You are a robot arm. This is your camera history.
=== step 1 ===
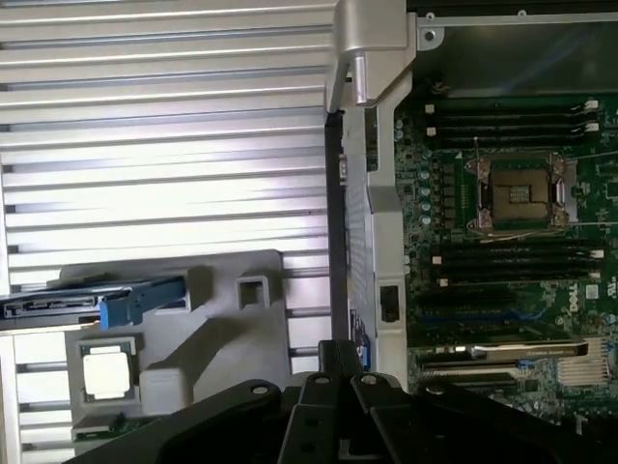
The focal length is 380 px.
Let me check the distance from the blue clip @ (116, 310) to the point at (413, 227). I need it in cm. about 25.7 cm
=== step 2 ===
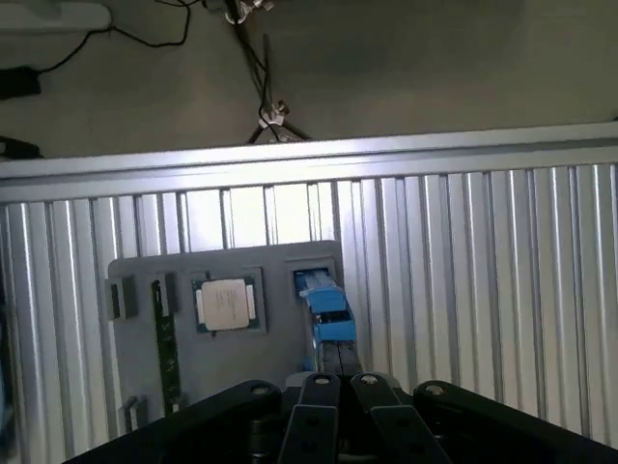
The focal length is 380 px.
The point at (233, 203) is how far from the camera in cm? about 34.0 cm
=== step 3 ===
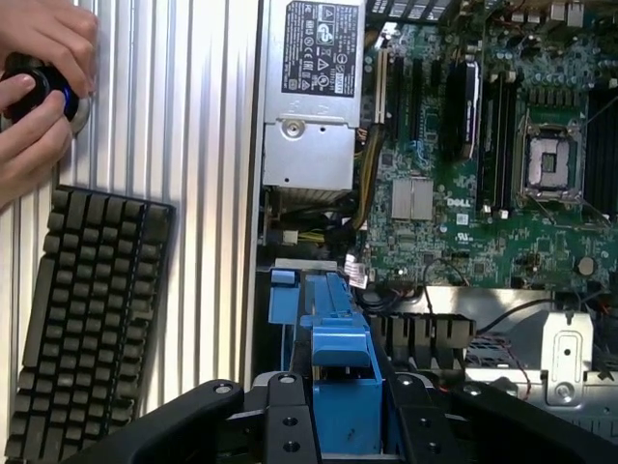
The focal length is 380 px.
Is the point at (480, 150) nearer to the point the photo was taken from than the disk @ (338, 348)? no
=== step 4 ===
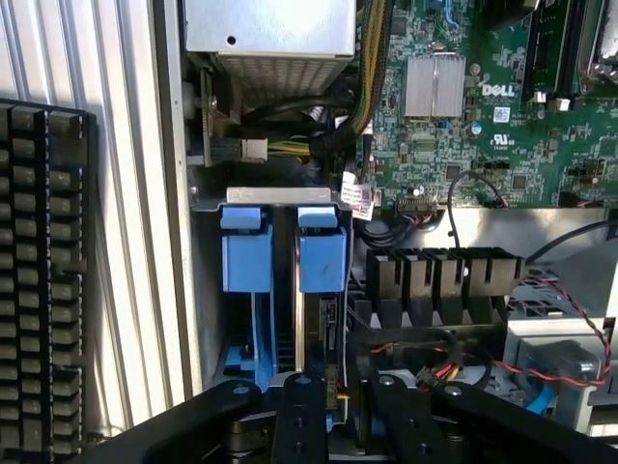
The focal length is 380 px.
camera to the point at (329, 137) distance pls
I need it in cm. about 22.6 cm
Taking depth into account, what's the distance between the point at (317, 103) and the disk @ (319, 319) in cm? about 11.5 cm
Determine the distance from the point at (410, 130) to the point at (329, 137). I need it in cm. about 10.2 cm
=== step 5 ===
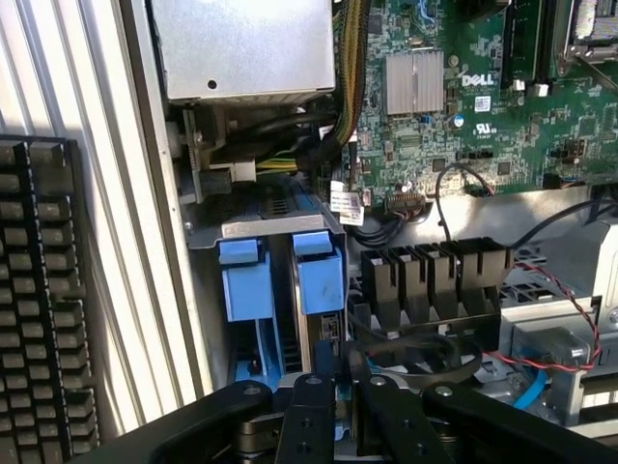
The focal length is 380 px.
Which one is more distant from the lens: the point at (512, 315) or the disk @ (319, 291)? the point at (512, 315)
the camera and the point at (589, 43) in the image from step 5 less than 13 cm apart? no
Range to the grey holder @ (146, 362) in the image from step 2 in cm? about 33.2 cm
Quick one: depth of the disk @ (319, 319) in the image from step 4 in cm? about 18.6 cm
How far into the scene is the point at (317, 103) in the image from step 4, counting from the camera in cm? about 20.8 cm
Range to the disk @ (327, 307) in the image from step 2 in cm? about 17.9 cm
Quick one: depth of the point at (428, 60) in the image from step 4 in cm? about 27.7 cm
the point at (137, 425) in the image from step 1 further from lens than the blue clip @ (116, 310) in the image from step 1 yes
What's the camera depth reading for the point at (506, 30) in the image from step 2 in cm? about 116.3 cm
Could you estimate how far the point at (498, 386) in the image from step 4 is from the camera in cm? about 25.6 cm
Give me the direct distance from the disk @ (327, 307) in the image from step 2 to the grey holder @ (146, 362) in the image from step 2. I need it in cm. about 22.9 cm
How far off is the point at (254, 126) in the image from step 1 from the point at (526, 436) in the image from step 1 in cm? about 34.0 cm
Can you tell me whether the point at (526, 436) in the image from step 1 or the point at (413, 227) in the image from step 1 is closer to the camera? the point at (526, 436) in the image from step 1
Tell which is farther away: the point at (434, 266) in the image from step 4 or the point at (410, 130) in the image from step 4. the point at (410, 130) in the image from step 4
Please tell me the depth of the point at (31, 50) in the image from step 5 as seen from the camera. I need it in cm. about 27.3 cm
